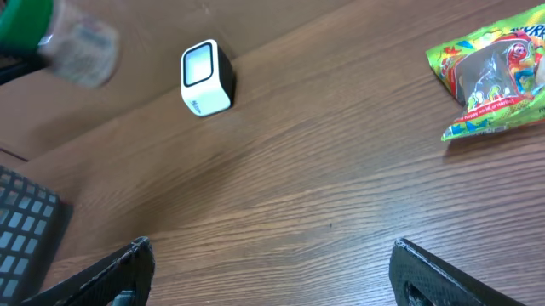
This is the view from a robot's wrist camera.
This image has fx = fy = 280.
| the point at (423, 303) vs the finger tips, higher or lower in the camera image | Lower. |
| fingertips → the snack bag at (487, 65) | 31.1 cm. |
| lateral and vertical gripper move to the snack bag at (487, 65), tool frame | Right 21.9 cm, up 3.6 cm. |
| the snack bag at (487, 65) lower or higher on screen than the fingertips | Higher. |
